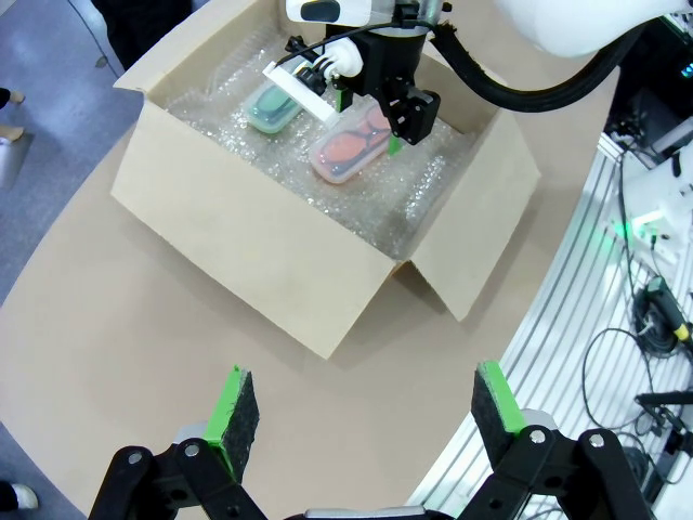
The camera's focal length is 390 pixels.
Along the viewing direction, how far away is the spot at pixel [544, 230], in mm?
511 mm

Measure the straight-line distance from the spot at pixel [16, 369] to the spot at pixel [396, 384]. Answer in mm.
516 mm

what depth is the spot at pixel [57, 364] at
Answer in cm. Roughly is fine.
40 cm

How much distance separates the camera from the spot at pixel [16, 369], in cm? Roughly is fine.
39 cm

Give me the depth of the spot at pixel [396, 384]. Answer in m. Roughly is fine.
0.44 m

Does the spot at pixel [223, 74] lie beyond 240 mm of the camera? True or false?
true

